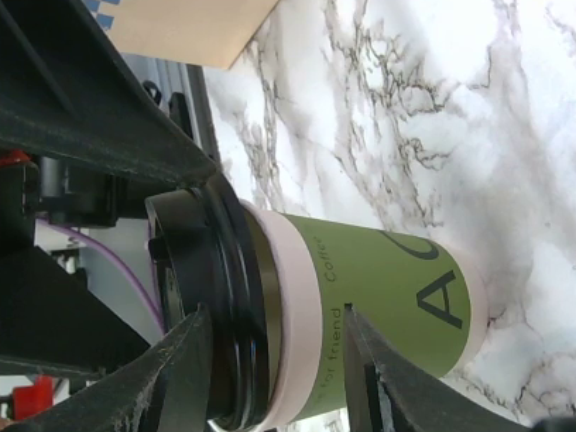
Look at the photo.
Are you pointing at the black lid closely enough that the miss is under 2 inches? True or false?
True.
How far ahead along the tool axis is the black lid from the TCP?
Roughly 0.9 inches.
